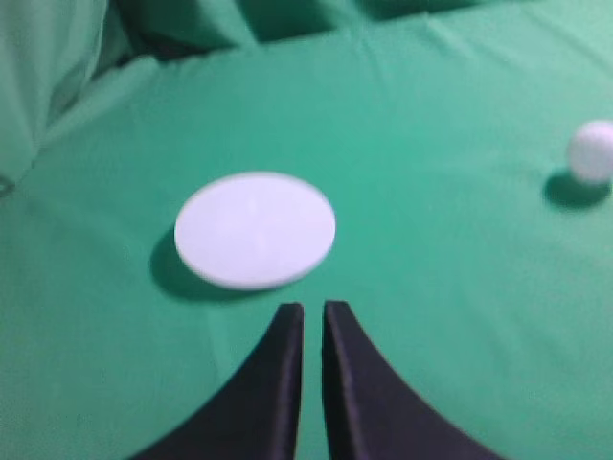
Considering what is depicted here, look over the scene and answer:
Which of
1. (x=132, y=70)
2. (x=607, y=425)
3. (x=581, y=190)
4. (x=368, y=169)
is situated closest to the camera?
(x=607, y=425)

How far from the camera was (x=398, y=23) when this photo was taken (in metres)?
0.666

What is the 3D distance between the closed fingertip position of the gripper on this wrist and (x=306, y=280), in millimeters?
195

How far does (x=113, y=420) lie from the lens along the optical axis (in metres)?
0.254

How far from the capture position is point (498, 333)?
0.266 meters

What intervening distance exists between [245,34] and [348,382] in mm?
685

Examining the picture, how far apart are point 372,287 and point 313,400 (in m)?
0.083

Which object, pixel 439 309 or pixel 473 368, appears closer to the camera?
pixel 473 368

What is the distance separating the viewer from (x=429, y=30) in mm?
630

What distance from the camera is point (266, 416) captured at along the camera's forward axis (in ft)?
0.230

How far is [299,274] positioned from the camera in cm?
31.5

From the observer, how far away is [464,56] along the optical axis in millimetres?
553

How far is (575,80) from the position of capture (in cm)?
47.0

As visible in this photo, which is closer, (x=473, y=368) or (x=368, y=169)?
(x=473, y=368)

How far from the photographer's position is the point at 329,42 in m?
0.649

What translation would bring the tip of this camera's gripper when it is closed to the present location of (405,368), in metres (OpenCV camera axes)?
(0.051, 0.053, 0.136)

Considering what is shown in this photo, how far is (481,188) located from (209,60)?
17.34 inches

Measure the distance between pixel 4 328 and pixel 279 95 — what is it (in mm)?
355

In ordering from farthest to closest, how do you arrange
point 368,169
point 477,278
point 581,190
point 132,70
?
point 132,70 → point 368,169 → point 581,190 → point 477,278

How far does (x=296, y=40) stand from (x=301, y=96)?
0.588ft

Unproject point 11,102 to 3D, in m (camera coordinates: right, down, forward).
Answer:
(-0.286, -0.107, 0.462)

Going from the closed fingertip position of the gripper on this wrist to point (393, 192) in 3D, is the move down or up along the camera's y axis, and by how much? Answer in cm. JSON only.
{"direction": "up", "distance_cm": 4.8}

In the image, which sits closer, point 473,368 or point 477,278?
point 473,368

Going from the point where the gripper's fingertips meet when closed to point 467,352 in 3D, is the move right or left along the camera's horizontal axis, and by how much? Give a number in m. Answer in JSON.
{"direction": "right", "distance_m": 0.086}

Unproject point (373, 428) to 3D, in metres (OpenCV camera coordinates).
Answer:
(0.009, 0.031, 0.067)

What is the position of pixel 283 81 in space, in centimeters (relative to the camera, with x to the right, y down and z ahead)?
(-2.8, -15.8, 57.0)

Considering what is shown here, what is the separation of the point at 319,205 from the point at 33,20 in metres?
0.359
